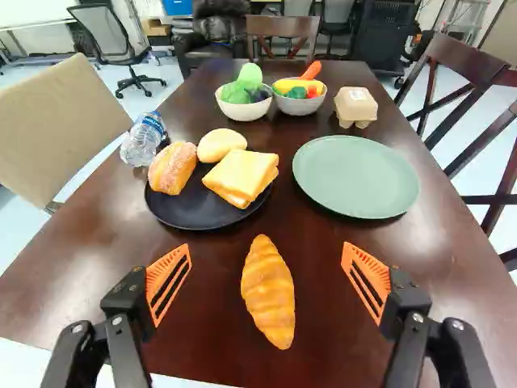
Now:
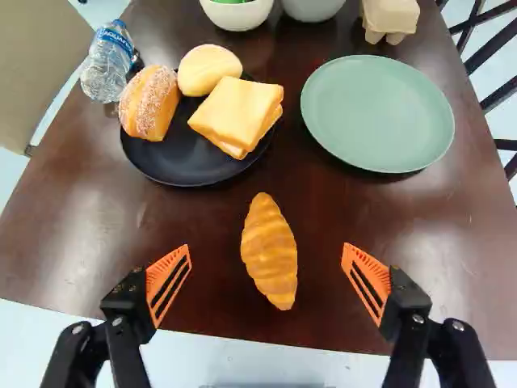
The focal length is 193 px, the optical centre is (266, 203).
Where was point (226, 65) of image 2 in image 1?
[235, 141]
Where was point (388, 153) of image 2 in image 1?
[368, 204]
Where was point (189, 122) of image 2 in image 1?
[203, 180]
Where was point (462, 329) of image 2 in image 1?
on the gripper
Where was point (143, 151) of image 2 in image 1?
[162, 203]
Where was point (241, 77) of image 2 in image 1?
[246, 149]
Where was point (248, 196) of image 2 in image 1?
[249, 239]
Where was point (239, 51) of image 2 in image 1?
[245, 134]
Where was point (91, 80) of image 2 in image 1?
[129, 149]
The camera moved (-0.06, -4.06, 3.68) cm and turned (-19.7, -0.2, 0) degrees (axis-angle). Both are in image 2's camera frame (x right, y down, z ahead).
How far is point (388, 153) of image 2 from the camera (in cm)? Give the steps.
Match in image 1: (368, 204)
Lens distortion: small
Without the rotation = (368, 204) rotated by (19.7, 0.2, 0) degrees = (375, 135)
Disparity in y = 135 - 153 = -18 px
Pixels from centre = 135 - 203 = -68 px
Depth = (focal length · move down - pixels from centre · move ahead) / disparity = (193 · (-4.06) - (-68) · 3.68) / (-18) = (-783.58 - (-250.24)) / (-18) = -533.34 / (-18) = 29.6 cm
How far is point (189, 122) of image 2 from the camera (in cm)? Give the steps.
Match in image 1: (203, 180)
Lens distortion: small
Without the rotation = (203, 180) rotated by (19.7, 0.2, 0) degrees = (197, 107)
Disparity in y = 107 - 122 = -15 px
Pixels from centre = 107 - 203 = -96 px
Depth = (focal length · move down - pixels from centre · move ahead) / disparity = (193 · (-4.06) - (-96) · 3.68) / (-15) = (-783.58 - (-353.28)) / (-15) = -430.3 / (-15) = 28.7 cm
